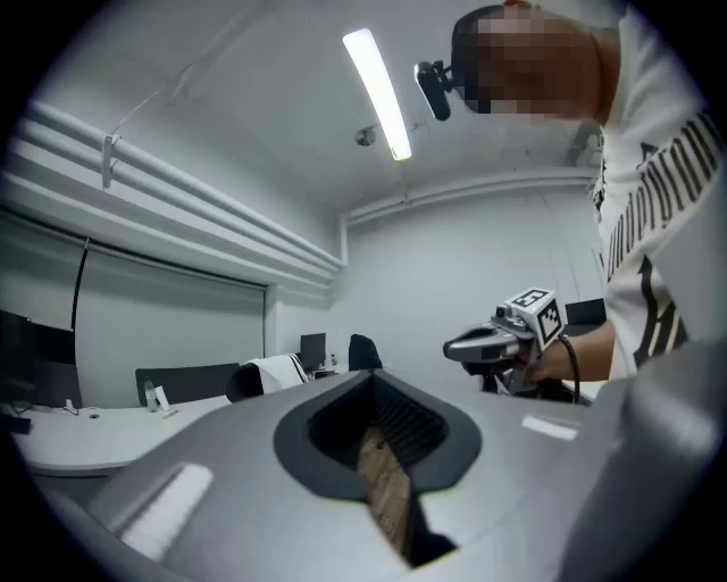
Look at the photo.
Tell me the distance from the viewpoint to the point at (285,321). I need it in feet. Answer in a sentence.
Seen from the camera, the point at (285,321) lies at a depth of 5.9 ft.
Find the depth of the white garment @ (277,372). I need it in feet. Answer in a sentence.
From the lens, the white garment @ (277,372) is about 1.7 ft away.
Quick check: how far is the point at (398,267) from the white garment @ (277,372)? I need it in feet. Answer in a sentence.
The estimated distance from the white garment @ (277,372) to the point at (398,267) is 6.5 ft.
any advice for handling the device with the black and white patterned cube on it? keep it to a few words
hold the grip, don't cover the patterns
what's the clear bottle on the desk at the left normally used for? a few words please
holding something to drink
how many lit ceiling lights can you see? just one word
one
